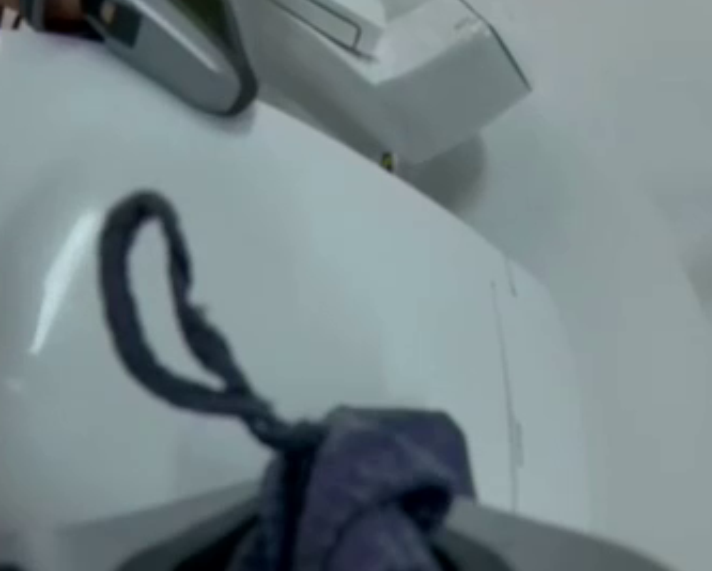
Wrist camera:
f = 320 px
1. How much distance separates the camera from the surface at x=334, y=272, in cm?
around 16.0 centimetres
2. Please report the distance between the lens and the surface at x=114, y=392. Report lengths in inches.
around 3.2 inches
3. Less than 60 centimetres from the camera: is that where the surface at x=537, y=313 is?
yes
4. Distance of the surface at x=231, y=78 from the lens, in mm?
around 131 millimetres
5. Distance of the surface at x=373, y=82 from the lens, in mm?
around 575 millimetres
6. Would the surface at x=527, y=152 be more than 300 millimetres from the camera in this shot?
yes
